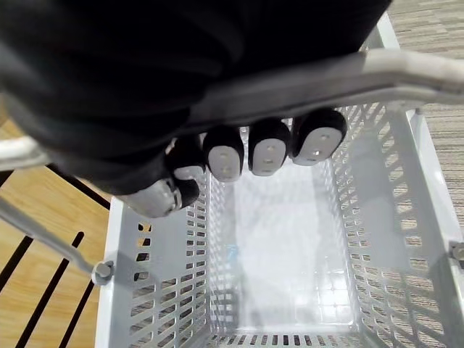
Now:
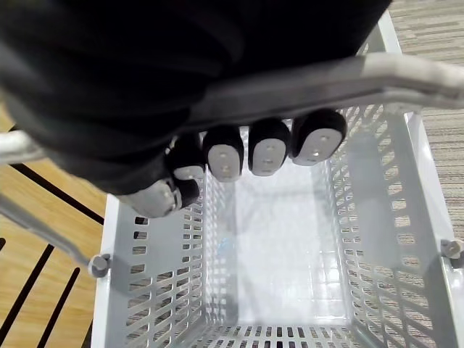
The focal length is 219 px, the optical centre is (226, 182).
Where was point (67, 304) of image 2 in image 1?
[92, 299]
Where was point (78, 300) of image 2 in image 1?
hidden
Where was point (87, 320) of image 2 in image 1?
hidden
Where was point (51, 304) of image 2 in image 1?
[76, 298]
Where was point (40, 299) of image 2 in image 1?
[67, 294]
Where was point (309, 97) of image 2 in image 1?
on the gripper
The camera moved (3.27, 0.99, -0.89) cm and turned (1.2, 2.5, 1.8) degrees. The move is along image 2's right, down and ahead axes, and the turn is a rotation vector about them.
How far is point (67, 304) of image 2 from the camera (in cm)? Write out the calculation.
In image 1: (92, 299)
Lens distortion: small
With the camera's turn undone = (92, 299) rotated by (-1.2, -2.5, -1.8) degrees = (81, 313)
Parallax in x = 81 − 67 = 14 px
Pixels from centre = 81 − 226 = -145 px
Depth = (focal length × move right − pixels from centre × move ahead) ÷ parallax = (219 × 3.27 − (-145) × (-0.89)) ÷ 14 = (716.13 − 129.05) ÷ 14 = 587.08 ÷ 14 = 41.9 cm
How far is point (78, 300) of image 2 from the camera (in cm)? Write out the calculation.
In image 1: hidden, so can't triangulate
Depth ≈ 43.6 cm
